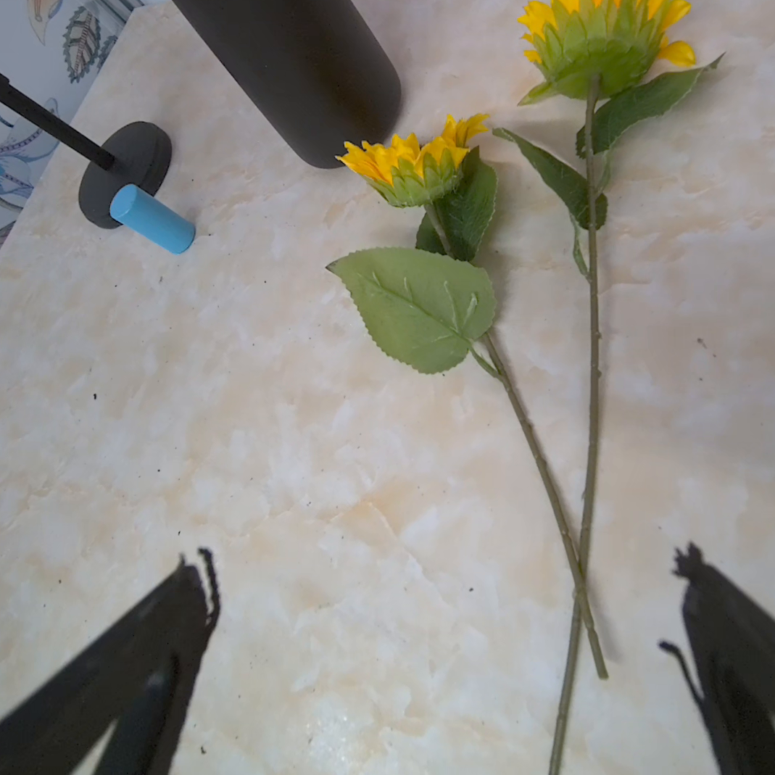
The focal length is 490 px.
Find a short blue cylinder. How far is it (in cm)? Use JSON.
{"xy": [137, 208], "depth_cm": 38.2}
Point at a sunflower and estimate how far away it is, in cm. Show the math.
Location: (601, 27)
Edge pixels: (528, 31), (682, 18)
Apparent size = sqrt((682 - 528)**2 + (31 - 18)**2) = 155 px
Actual size ~ 8.3 cm
Distance = focal length * actual size / apparent size = 490 * 8.3 / 155 = 26.2 cm
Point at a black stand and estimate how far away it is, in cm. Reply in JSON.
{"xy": [133, 156], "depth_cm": 48.1}
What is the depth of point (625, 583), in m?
0.215
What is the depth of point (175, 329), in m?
0.394
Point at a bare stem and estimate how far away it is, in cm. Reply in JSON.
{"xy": [591, 190], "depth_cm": 26.6}
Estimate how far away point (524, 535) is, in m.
0.238
